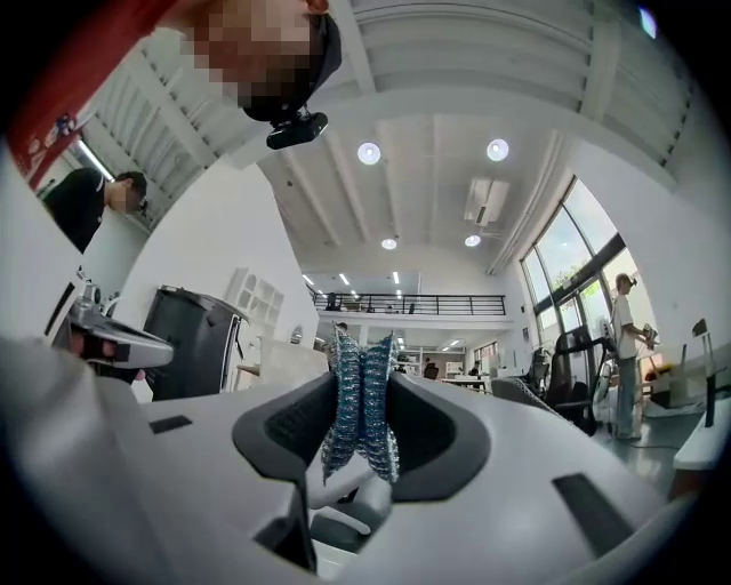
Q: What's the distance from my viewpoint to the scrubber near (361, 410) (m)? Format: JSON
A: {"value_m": 0.08}
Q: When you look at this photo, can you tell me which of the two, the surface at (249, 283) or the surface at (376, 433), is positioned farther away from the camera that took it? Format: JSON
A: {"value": "surface at (249, 283)"}
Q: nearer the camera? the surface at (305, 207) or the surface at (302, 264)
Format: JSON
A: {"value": "surface at (305, 207)"}
